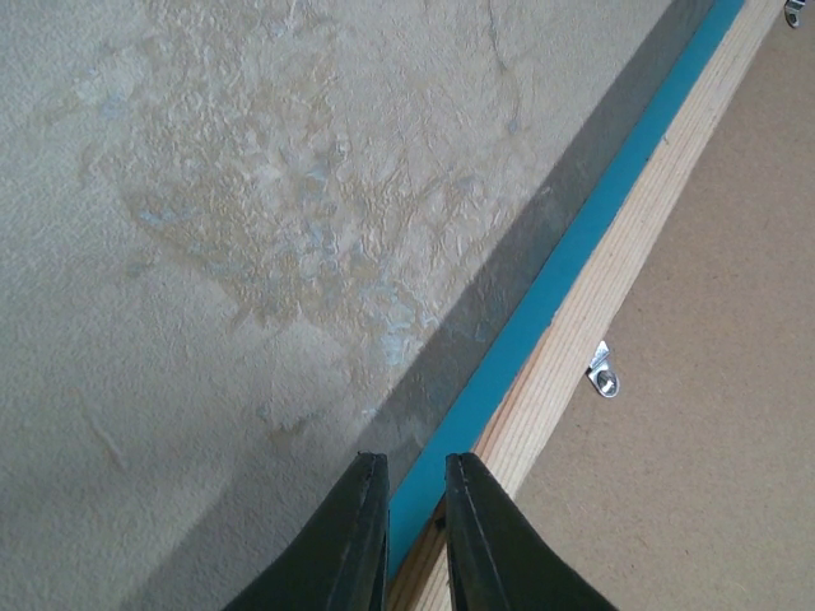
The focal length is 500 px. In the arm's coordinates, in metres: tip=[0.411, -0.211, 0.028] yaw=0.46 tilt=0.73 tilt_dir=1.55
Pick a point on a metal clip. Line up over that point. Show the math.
Metal clip: pixel (601, 374)
Going straight down, the gripper lands at: (386, 472)
Gap right in the image ≈ 0.059 m
Gap up in the image ≈ 0.022 m
Image right, in the arm's axes = (cos(yaw), sin(yaw)) = (cos(0.46), sin(0.46)) = (0.896, 0.444)
Image up, in the arm's axes = (-sin(yaw), cos(yaw)) = (-0.444, 0.896)
Move = gap right × image right + gap up × image up = 0.059 × (0.896, 0.444) + 0.022 × (-0.444, 0.896) = (0.043, 0.046) m
Goal = tip + move = (0.411, -0.211) + (0.043, 0.046) = (0.454, -0.165) m
Distance to move = √(0.043² + 0.046²) = 0.063 m
Lined up already (within 0.02 m)? 0.063 ≥ 0.02, so no
